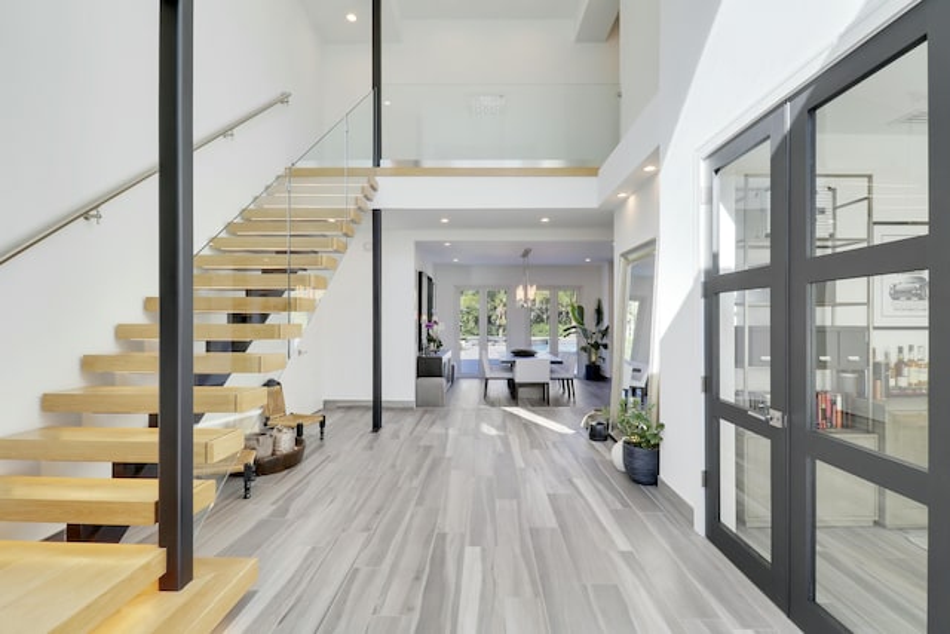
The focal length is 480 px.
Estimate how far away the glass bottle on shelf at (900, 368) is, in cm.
171.5
